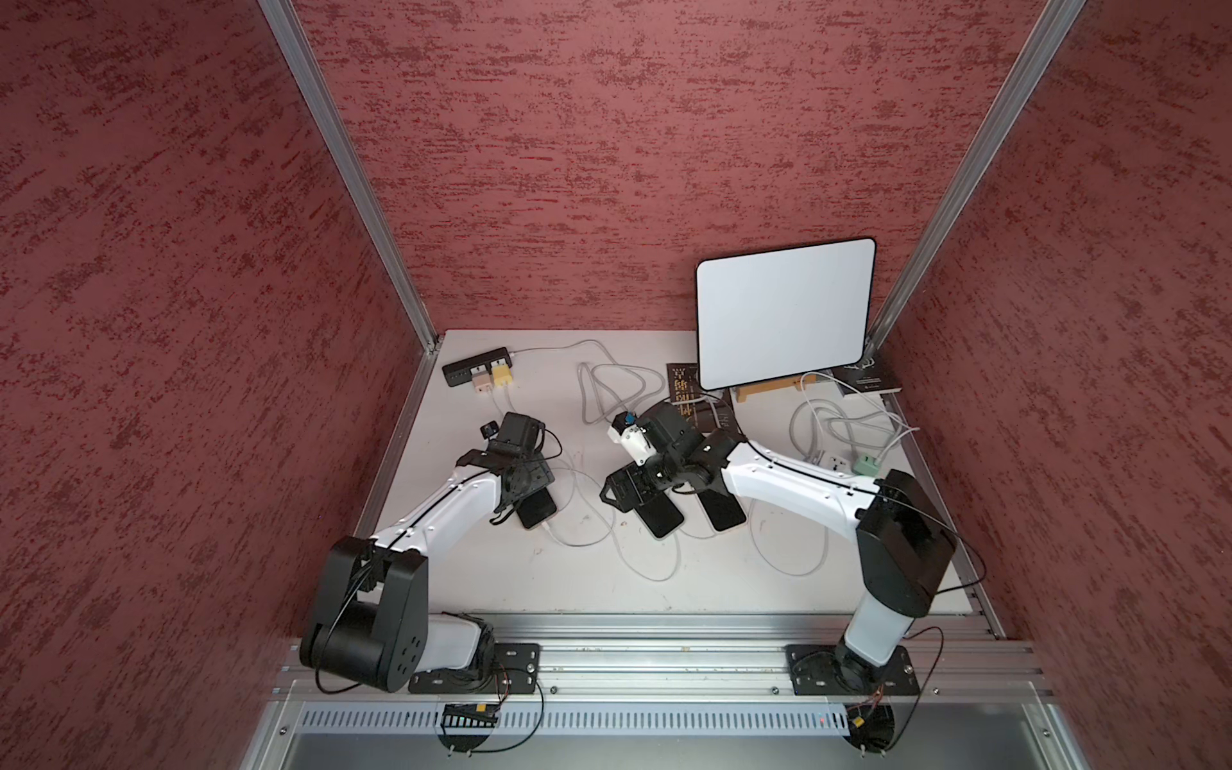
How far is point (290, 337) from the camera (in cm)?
76.0
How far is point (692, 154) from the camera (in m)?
0.894
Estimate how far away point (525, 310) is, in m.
1.212
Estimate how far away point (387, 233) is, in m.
1.009
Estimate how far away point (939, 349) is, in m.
1.020
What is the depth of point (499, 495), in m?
0.626
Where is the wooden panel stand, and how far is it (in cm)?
(797, 382), 107.7 cm
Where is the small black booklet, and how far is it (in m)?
(872, 375), 1.151 m
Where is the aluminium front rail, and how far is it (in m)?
(602, 659), 0.764 m
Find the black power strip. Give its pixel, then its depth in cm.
(459, 372), 111.8 cm
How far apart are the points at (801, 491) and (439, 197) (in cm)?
89.7
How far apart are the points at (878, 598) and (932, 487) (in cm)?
65.3
